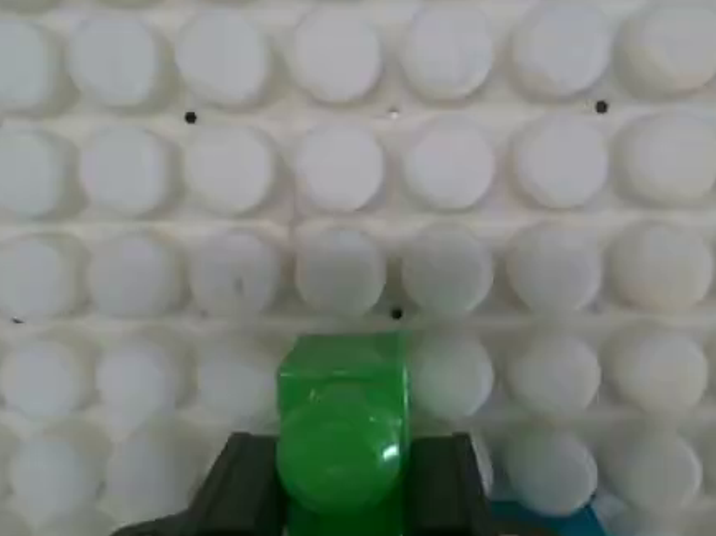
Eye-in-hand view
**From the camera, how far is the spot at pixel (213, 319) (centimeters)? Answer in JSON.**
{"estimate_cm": 20.0}

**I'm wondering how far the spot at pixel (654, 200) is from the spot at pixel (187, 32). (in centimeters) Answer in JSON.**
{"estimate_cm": 14.1}

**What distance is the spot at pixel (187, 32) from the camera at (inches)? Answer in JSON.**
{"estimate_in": 7.2}

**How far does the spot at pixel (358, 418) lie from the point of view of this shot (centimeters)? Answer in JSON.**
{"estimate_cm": 12.2}

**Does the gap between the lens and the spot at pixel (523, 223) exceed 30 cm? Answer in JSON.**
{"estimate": false}

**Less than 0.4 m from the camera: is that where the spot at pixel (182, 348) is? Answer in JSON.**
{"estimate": true}

